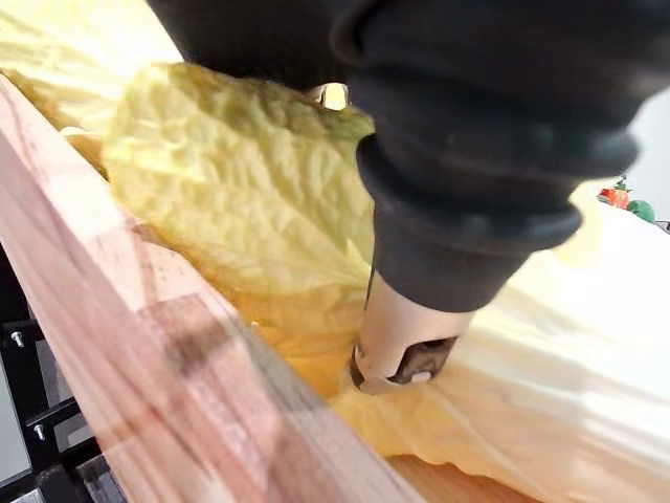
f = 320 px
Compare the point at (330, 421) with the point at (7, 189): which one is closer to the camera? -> the point at (330, 421)
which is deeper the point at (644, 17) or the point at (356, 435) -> the point at (356, 435)
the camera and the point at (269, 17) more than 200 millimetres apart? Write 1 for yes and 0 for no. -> 0
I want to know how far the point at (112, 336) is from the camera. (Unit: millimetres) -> 106 millimetres
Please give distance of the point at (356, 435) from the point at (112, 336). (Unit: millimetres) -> 86 millimetres
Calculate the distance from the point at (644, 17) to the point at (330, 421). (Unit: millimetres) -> 96 millimetres
